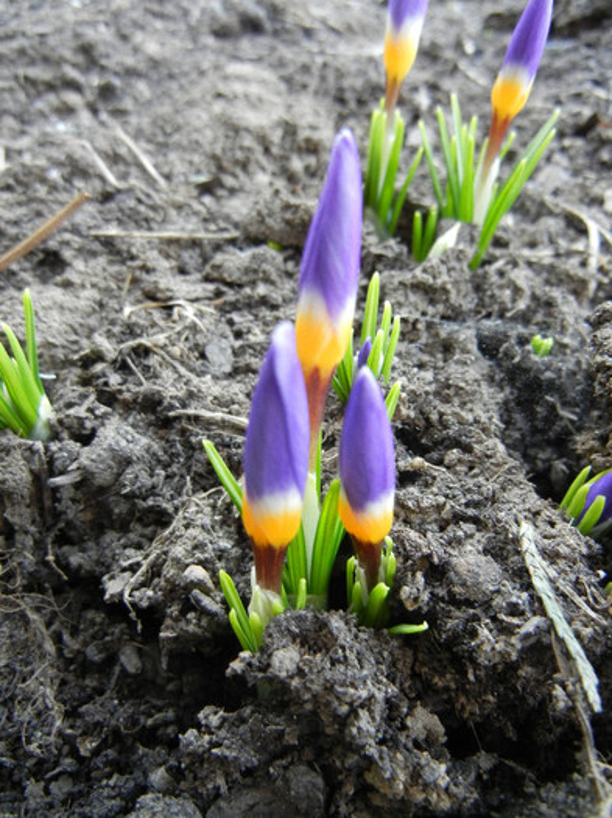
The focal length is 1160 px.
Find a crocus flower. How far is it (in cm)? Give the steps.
Position in the image: (330, 276)
Edges: (312, 466), (346, 130)
Size in pixels = √((346 - 312)² + (466 - 130)²) = 338 px
Real size ≈ 6.2 cm
Distance from the camera = focal length × real size / size in pixels = 1160 × 6.2 / 338 = 21.3 cm
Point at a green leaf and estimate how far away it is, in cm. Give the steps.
Position in the image: (326, 542)
Edges: (318, 594), (337, 479)
Size in pixels = √((337 - 318)² + (594 - 479)²) = 117 px
Real size ≈ 2.4 cm
Distance from the camera = focal length × real size / size in pixels = 1160 × 2.4 / 117 = 23.8 cm
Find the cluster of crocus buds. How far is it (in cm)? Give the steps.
Position in the image: (304, 405)
Edges: (257, 639), (346, 130)
Size in pixels = √((346 - 257)² + (639 - 130)²) = 517 px
Real size ≈ 9.5 cm
Distance from the camera = focal length × real size / size in pixels = 1160 × 9.5 / 517 = 21.3 cm
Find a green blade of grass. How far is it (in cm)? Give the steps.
Position in the image: (449, 165)
Edges: (439, 108), (455, 217)
Size in pixels = √((455 - 439)² + (217 - 108)²) = 110 px
Real size ≈ 3.2 cm
Distance from the camera = focal length × real size / size in pixels = 1160 × 3.2 / 110 = 33.7 cm
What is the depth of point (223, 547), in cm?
25.8
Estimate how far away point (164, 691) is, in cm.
25.6
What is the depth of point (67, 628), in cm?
26.5
